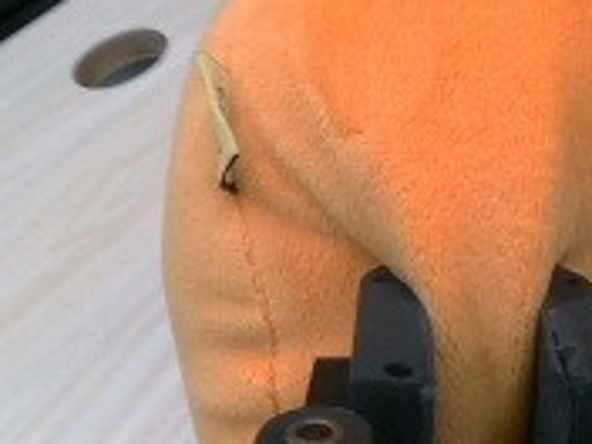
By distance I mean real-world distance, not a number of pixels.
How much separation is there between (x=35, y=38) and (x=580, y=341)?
40.7 centimetres

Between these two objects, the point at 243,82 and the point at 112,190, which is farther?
the point at 112,190

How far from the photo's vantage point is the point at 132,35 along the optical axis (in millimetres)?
407

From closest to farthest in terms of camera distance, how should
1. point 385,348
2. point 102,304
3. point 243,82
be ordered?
point 385,348 < point 243,82 < point 102,304

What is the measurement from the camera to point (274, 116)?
9.9cm

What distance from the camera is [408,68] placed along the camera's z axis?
11.4 cm

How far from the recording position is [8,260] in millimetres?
304

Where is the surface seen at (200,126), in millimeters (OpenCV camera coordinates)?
(-13, -13, 108)

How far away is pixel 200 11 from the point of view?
40.2 centimetres

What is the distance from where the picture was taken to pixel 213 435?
11.8 cm

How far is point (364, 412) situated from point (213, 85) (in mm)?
50

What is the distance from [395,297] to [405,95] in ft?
0.120

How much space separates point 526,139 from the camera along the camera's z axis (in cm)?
10.0

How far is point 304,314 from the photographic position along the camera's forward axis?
0.339 feet

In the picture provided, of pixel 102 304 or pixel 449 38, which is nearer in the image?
pixel 449 38

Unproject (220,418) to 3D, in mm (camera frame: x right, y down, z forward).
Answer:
(-12, 31, 115)

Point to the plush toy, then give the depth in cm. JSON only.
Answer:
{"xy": [486, 166], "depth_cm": 8.9}

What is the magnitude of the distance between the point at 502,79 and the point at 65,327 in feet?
0.661
